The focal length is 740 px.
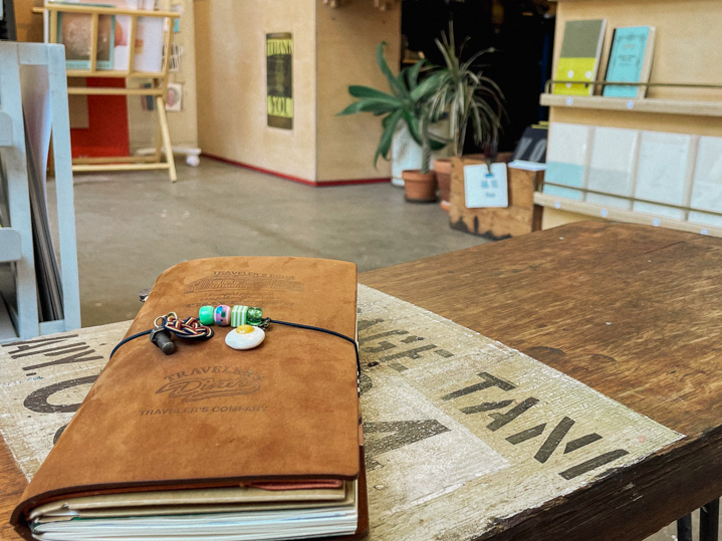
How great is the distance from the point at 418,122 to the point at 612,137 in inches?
69.6

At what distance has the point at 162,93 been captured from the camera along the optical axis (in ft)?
15.7

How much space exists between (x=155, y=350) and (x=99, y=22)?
4.53m

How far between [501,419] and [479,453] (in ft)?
0.20

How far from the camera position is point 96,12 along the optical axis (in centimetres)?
443

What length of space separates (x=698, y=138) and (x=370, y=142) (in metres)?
2.74

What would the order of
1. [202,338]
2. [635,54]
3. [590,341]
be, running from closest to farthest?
1. [202,338]
2. [590,341]
3. [635,54]

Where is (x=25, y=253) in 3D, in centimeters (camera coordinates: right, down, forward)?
(-51, -3, 115)

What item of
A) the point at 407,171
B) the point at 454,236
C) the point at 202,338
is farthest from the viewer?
the point at 407,171

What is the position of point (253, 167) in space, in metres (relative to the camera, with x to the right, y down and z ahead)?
(-0.76, -0.74, 5.37)

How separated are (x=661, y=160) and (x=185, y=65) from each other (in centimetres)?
461

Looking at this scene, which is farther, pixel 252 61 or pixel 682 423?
pixel 252 61

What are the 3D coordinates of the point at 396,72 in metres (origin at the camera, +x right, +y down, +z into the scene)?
(0.23, -1.26, 4.80)

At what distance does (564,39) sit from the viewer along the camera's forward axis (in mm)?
2693

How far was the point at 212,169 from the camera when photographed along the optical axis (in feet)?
17.6

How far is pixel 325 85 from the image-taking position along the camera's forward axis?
14.9 feet

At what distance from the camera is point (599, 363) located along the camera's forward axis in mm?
676

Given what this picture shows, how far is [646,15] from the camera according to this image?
2.44 metres

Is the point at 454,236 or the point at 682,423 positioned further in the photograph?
the point at 454,236

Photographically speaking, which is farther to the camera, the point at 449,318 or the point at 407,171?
the point at 407,171

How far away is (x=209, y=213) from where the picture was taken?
3.72 meters

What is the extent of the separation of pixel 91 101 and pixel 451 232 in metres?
2.97

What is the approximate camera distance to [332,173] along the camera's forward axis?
4.68 meters
